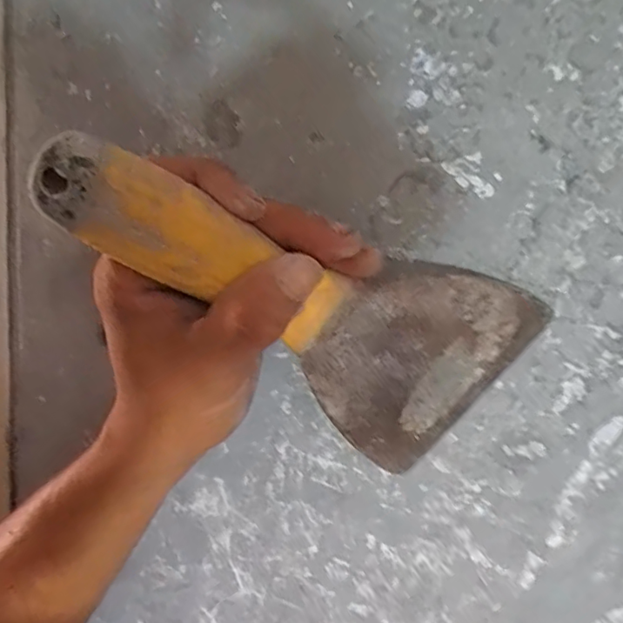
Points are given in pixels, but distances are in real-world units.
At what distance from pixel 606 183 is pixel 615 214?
0.038ft

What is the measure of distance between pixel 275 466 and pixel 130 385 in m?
0.094

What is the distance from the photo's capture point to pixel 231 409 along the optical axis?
0.672 feet

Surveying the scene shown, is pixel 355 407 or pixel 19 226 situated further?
pixel 19 226

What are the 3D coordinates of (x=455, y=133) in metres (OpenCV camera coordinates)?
(0.054, -0.067, 0.213)

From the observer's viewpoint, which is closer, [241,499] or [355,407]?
[355,407]

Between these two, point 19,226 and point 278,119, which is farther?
point 19,226

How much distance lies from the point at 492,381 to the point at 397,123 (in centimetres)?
10.9

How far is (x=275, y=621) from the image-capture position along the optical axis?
288 millimetres

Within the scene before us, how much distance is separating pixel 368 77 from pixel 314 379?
11.8 centimetres

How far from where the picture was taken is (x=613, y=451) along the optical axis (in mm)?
220

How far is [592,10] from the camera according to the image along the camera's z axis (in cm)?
19.1

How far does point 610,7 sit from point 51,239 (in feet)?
0.836

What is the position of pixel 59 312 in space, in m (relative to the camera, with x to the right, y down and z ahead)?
(-0.120, 0.001, 0.270)

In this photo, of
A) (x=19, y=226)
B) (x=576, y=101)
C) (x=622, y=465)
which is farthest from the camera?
(x=19, y=226)

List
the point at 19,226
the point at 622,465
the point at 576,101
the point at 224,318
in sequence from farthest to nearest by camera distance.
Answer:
the point at 19,226, the point at 622,465, the point at 576,101, the point at 224,318

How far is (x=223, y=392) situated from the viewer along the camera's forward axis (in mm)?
196

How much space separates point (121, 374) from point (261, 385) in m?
0.074

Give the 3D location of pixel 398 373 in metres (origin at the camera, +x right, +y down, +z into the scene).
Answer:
(0.034, 0.024, 0.220)

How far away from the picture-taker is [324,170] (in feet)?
0.763

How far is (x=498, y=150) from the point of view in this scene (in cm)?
20.8

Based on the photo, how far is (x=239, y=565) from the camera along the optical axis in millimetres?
288

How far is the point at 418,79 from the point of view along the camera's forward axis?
8.38 inches
